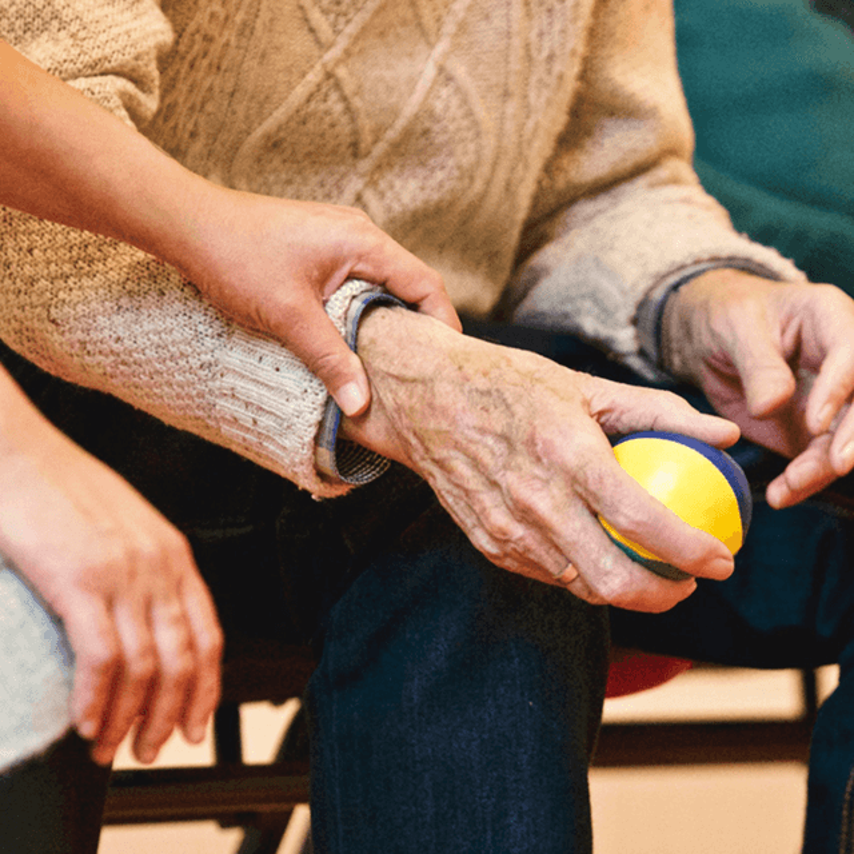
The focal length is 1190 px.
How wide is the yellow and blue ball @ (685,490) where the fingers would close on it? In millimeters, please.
Approximately 66 millimeters

